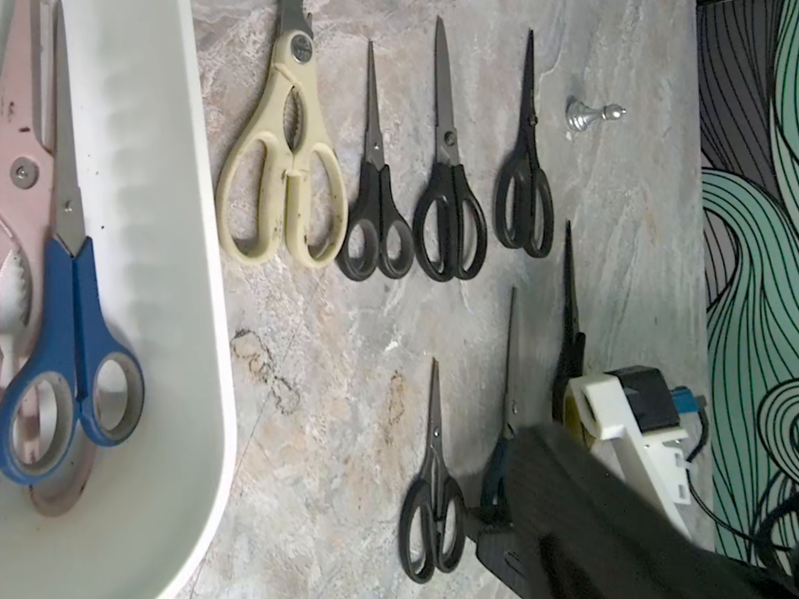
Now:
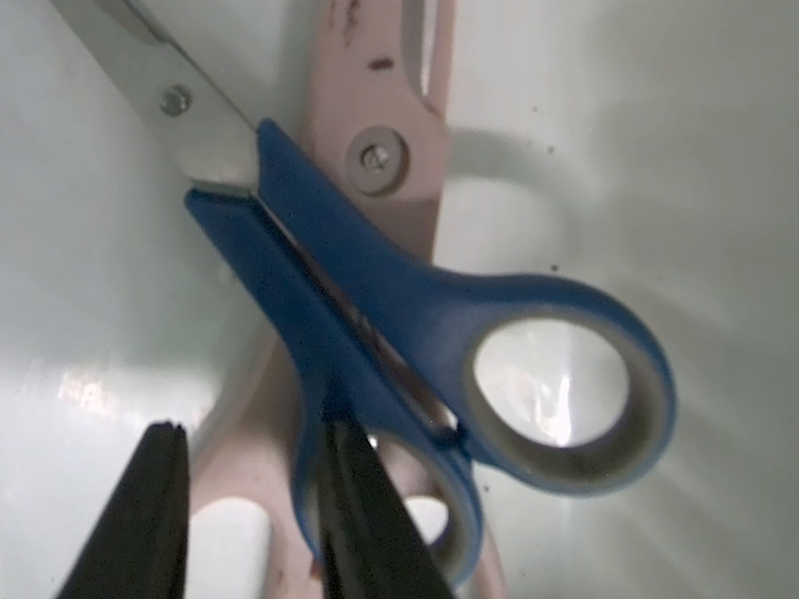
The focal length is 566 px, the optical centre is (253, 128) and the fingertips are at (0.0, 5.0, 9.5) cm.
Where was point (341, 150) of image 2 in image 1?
[7, 168]
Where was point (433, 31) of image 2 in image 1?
[46, 117]
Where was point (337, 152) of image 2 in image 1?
[6, 169]
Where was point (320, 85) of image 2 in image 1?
out of view
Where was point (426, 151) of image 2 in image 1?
[45, 169]
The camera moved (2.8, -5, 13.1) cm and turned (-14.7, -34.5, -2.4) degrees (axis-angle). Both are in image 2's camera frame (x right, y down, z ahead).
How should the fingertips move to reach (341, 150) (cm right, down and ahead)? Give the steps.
Match in image 1: (7, 168)
Lens distortion: small
Without the rotation = (7, 168) rotated by (14.7, 34.5, 2.4) degrees = (366, 16)
Shift in y = 16 - 150 = -134 px
Pixels from centre = 16 - 128 = -112 px
Depth = (focal length * move down - pixels from centre * move ahead) / shift = (566 * (-5) - (-112) * 13.1) / (-134) = (-2830 - (-1467.2)) / (-134) = -1362.8 / (-134) = 10.2 cm
Right of the camera = (x - centre x) * depth / focal length = (341 - 253) * 10.2 / 566 = 1.6 cm
Down from the camera = (y - centre y) * depth / focal length = (150 - 128) * 10.2 / 566 = 0.4 cm
From the fingertips = (right, down, depth) - fingertips = (1.6, 0.4, 10.2) - (0.0, 5.0, 9.5) = (1.6, -4.6, 0.7) cm
Between the fingers? no
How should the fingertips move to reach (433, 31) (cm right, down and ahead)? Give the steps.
Match in image 1: (46, 117)
Lens distortion: small
Without the rotation = (46, 117) rotated by (14.7, 34.5, 2.4) degrees = (403, -36)
Shift in y = -36 - 31 = -67 px
Pixels from centre = -36 - 128 = -164 px
Depth = (focal length * move down - pixels from centre * move ahead) / shift = (566 * (-5) - (-164) * 13.1) / (-67) = (-2830 - (-2148.4)) / (-67) = -681.6 / (-67) = 10.2 cm
Right of the camera = (x - centre x) * depth / focal length = (433 - 253) * 10.2 / 566 = 3.2 cm
Down from the camera = (y - centre y) * depth / focal length = (31 - 128) * 10.2 / 566 = -1.7 cm
From the fingertips = (right, down, depth) - fingertips = (3.2, -1.7, 10.2) - (0.0, 5.0, 9.5) = (3.2, -6.7, 0.7) cm
Between the fingers? no
